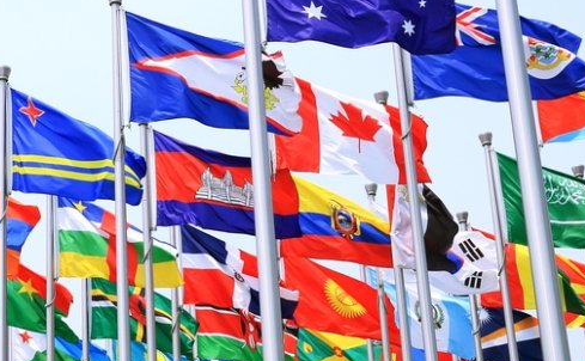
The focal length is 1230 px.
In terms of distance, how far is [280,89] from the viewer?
52.8 ft

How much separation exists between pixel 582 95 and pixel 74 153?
7478 millimetres

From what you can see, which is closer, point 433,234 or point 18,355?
point 433,234

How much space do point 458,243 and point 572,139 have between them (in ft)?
14.7

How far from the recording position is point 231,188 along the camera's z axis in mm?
18585

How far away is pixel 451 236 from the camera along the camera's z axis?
64.7ft

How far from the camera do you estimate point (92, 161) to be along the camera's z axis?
1800cm

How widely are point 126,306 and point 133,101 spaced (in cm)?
259

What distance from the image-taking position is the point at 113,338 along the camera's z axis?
22.6 metres

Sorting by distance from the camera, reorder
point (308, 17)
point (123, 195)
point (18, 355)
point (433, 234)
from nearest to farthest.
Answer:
point (308, 17)
point (123, 195)
point (433, 234)
point (18, 355)

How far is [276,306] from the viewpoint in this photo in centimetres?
960

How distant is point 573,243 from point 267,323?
12.0m

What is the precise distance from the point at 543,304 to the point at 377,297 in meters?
14.1

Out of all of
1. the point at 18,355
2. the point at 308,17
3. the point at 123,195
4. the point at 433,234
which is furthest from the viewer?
the point at 18,355

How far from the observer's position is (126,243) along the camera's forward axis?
15265 mm

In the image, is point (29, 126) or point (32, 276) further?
point (32, 276)

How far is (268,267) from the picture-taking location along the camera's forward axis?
9659 millimetres

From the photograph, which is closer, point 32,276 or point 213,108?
point 213,108

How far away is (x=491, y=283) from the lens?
22234mm

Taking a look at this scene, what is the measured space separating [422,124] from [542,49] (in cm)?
236

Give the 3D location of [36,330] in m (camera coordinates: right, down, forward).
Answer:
(-4.67, 2.73, 22.16)

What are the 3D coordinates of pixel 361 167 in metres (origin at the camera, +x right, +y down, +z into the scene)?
(0.96, -0.17, 17.07)

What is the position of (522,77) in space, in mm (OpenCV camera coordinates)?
(1799, -809, 9773)
